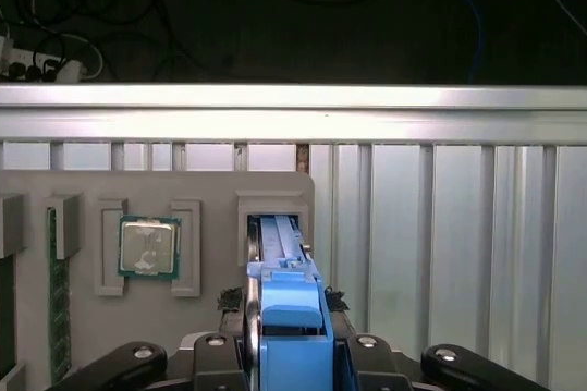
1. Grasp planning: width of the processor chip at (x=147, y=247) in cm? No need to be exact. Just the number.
4
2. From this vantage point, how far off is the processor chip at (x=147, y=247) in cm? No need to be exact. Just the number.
26
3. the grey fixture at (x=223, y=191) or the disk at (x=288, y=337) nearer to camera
disk
